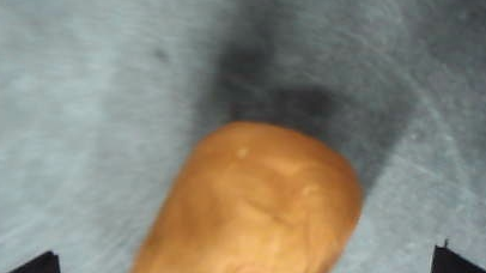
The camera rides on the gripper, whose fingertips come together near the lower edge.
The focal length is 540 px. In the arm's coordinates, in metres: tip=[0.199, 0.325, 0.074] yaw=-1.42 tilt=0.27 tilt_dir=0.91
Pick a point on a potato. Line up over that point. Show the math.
Potato: pixel (234, 266)
Spot straight below the gripper: (249, 268)
Offset right in the picture ≈ -0.003 m
Offset up in the picture ≈ 0.000 m
Picture right, in the arm's axes = (cos(yaw), sin(yaw)) = (cos(-1.42), sin(-1.42)) = (0.150, -0.989)
Picture up, in the arm's axes = (-sin(yaw), cos(yaw)) = (0.989, 0.150)
Move = offset right × picture right + offset up × picture up = -0.003 × (0.150, -0.989) + 0.000 × (0.989, 0.150) = (0.000, 0.003) m
New position = tip + move = (0.199, 0.325) + (0.000, 0.003) = (0.199, 0.328) m
Length of the move = √(0.000² + 0.003²) = 0.003 m
Already lined up (within 0.02 m)? 0.003 < 0.02, so yes
